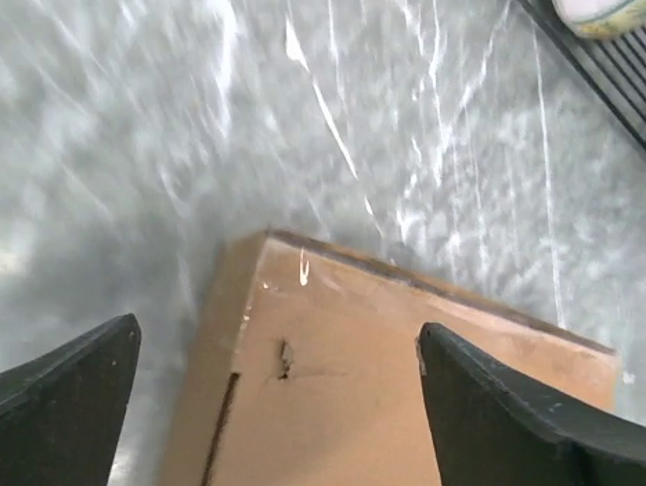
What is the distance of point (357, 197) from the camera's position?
0.34 m

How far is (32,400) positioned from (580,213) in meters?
0.44

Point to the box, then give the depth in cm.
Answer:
(370, 446), 26.2 cm

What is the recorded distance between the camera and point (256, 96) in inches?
12.33

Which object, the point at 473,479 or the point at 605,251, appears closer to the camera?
the point at 473,479

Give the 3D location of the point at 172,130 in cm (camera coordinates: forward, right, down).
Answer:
(28.8, -8.0, -6.0)

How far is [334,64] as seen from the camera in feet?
1.12

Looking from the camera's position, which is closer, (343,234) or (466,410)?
(466,410)

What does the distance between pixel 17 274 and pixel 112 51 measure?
122 mm

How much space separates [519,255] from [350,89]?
0.18m

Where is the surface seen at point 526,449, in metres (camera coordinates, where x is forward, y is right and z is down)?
(0.080, 0.030, 0.030)

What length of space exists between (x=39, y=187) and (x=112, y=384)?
6.52 inches

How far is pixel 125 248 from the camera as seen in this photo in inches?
10.69

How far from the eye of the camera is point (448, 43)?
388 mm

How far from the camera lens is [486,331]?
30.3 centimetres

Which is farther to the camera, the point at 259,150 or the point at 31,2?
the point at 259,150

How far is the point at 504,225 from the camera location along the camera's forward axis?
40.2 centimetres

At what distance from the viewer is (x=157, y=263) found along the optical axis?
0.28 metres
